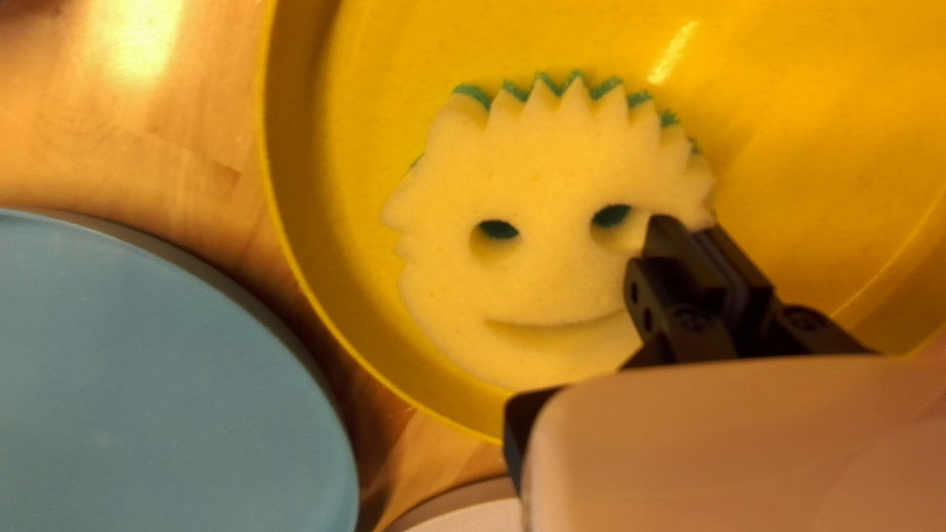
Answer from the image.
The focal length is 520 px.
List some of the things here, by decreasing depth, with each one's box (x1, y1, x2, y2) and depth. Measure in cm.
- blue plate: [0, 209, 358, 532], 23.5 cm
- yellow plate: [260, 0, 946, 441], 17.7 cm
- yellow smiley face sponge: [382, 73, 714, 391], 15.3 cm

